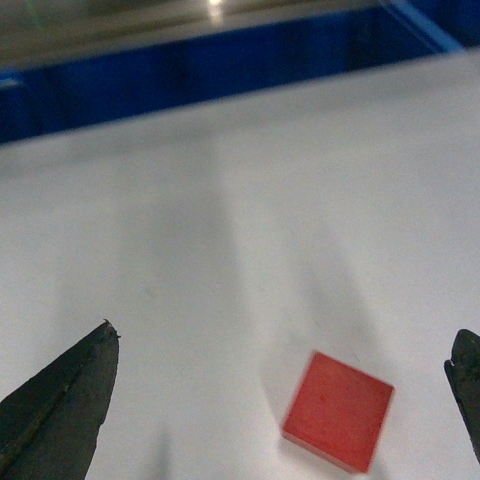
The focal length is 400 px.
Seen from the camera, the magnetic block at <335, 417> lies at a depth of 17.4 cm.
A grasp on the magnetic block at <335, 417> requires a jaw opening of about 3.8 cm.
